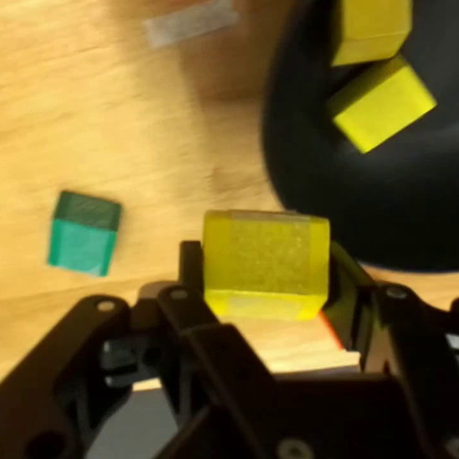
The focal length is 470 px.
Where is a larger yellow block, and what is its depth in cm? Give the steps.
Pixel: (371, 21)
Opposite edges: (333, 33), (408, 33)
Span in the image = 408 - 333 = 75 px
True span: about 2.9 cm
Distance = focal length * true span / span in the image = 470 * 2.9 / 75 = 18.2 cm
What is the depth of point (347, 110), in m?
0.214
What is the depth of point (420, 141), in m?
0.245
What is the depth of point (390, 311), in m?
0.116
